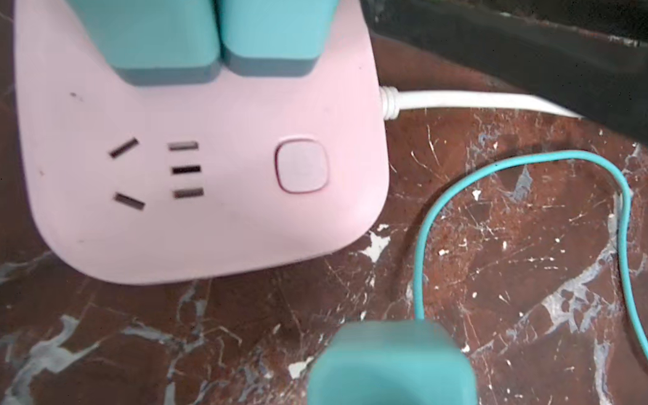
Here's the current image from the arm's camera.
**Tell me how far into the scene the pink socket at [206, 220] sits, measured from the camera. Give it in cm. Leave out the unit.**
12.4

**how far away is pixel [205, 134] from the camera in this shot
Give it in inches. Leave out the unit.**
5.0

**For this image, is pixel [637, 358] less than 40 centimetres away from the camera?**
yes

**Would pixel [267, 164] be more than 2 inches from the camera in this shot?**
yes

